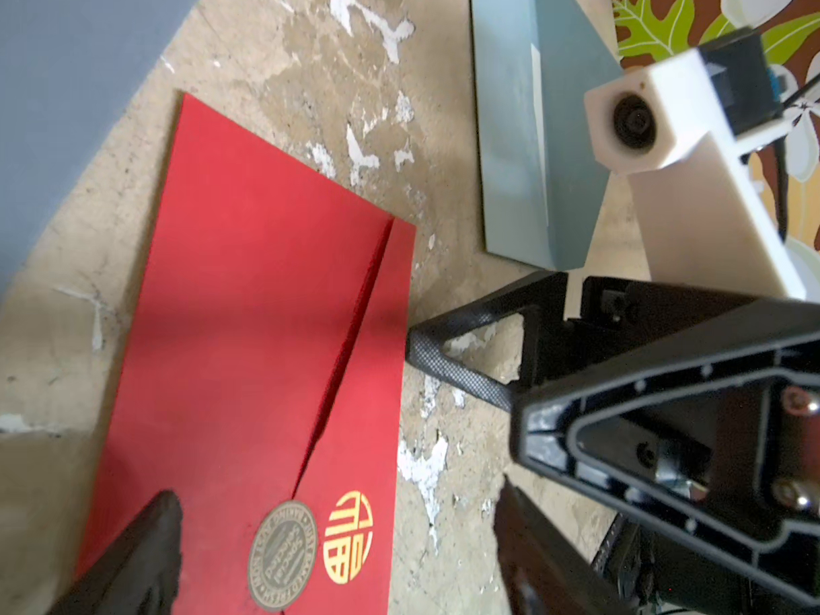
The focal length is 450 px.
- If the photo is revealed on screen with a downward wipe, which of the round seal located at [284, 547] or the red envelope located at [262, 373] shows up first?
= the red envelope
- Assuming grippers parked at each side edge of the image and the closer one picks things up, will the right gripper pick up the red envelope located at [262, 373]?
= no
